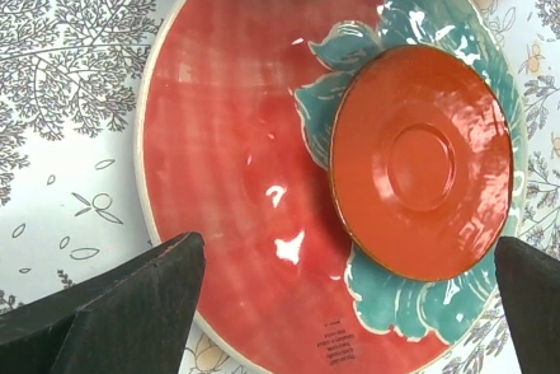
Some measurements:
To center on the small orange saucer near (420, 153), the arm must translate right.
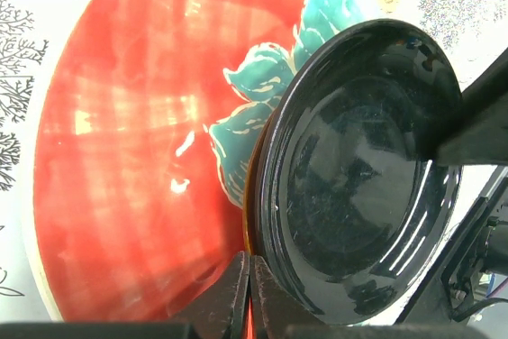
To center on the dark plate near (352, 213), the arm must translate right.
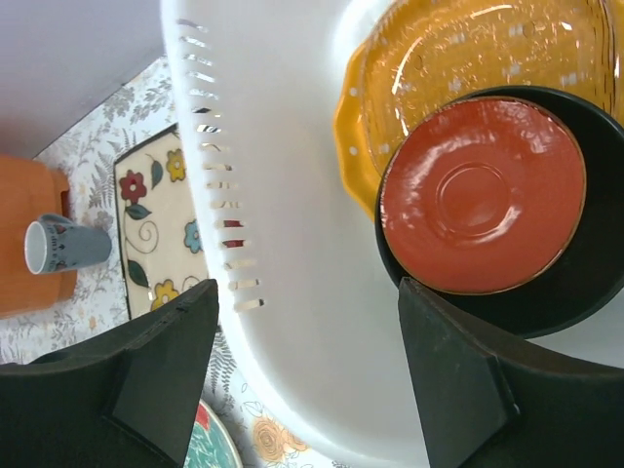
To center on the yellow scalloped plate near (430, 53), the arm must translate right.
